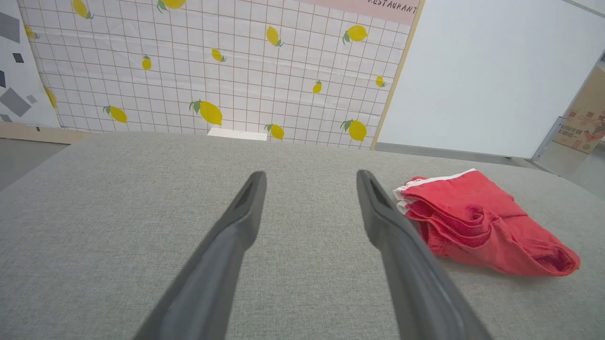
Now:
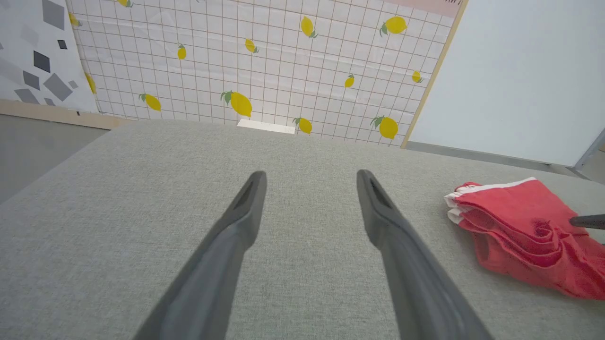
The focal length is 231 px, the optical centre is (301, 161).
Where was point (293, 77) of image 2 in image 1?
[262, 85]
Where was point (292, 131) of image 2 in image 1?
[264, 138]
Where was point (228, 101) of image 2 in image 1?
[197, 110]
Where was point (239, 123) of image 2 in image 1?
[210, 132]
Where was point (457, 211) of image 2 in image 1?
[404, 203]
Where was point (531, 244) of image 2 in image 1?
[464, 228]
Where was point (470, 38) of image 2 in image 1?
[427, 44]
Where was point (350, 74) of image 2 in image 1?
[318, 81]
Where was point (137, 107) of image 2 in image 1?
[101, 120]
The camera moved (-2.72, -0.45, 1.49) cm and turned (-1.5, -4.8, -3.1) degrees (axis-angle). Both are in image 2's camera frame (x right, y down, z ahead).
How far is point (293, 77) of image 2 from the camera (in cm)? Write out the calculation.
Match in image 1: (262, 85)
Lens distortion: small
With the camera's turn undone = (262, 85) rotated by (1.5, 4.8, 3.1) degrees = (286, 78)
Shift in x = 286 - 293 = -7 px, too small to triangulate
Depth ≈ 82.3 cm
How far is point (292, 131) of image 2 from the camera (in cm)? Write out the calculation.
Match in image 1: (264, 138)
Lens distortion: small
With the camera's turn undone = (264, 138) rotated by (1.5, 4.8, 3.1) degrees = (285, 131)
Shift in x = 285 - 292 = -7 px, too small to triangulate
Depth ≈ 90.3 cm
